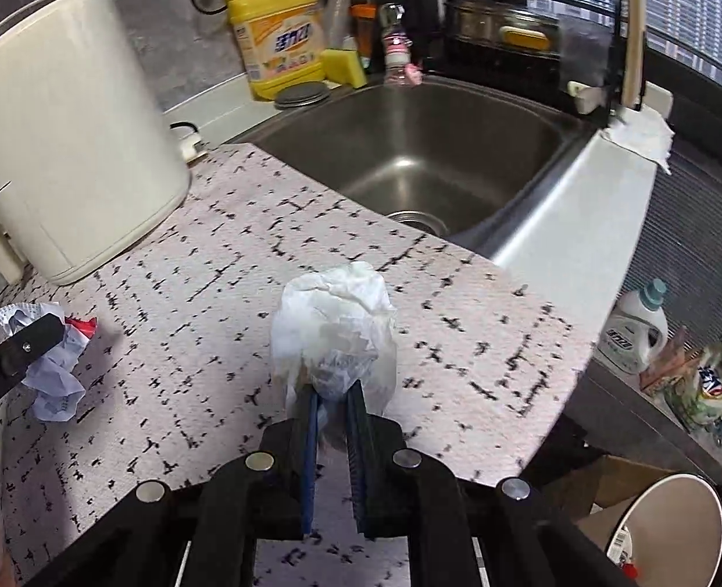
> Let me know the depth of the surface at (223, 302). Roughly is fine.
approx. 24 cm
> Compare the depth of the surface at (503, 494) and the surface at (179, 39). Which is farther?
the surface at (179, 39)
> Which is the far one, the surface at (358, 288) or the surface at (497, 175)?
the surface at (497, 175)
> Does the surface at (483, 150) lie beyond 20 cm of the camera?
yes
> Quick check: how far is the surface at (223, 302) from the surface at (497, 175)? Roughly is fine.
approx. 42 cm
